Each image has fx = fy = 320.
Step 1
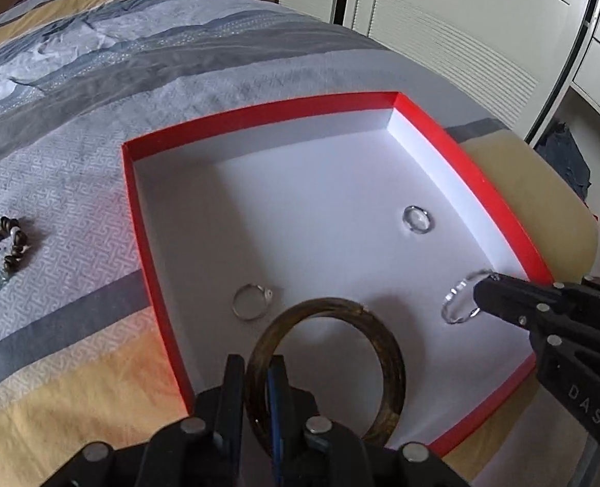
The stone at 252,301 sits 15.4 centimeters from the camera.
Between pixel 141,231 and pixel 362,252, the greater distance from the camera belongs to pixel 362,252.
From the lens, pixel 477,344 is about 15.9 centimeters away.
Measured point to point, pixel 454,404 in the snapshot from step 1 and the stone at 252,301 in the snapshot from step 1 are 12.1 centimeters apart.
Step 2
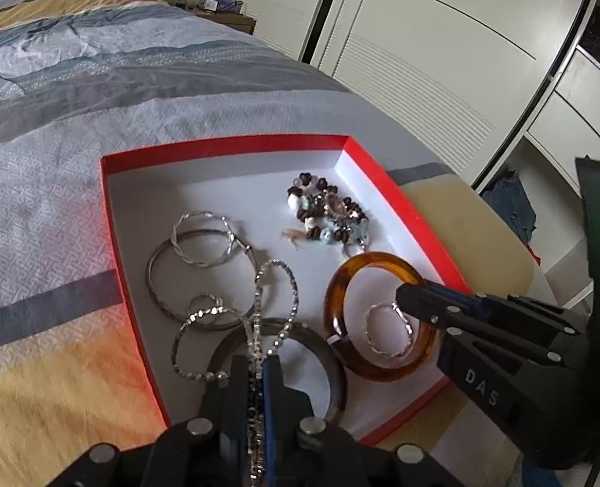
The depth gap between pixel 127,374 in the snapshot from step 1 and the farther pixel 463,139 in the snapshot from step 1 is 15.5 centimeters.
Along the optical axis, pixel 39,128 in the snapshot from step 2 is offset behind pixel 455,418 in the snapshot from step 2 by 3.9 centimeters.
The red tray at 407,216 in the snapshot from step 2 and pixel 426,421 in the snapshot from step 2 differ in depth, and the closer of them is pixel 426,421 in the snapshot from step 2.
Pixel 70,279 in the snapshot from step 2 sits 14.2 centimeters from the camera.
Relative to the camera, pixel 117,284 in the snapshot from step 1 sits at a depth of 14.4 centimeters.
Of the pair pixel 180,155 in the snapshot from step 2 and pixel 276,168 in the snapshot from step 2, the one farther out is pixel 276,168 in the snapshot from step 2.
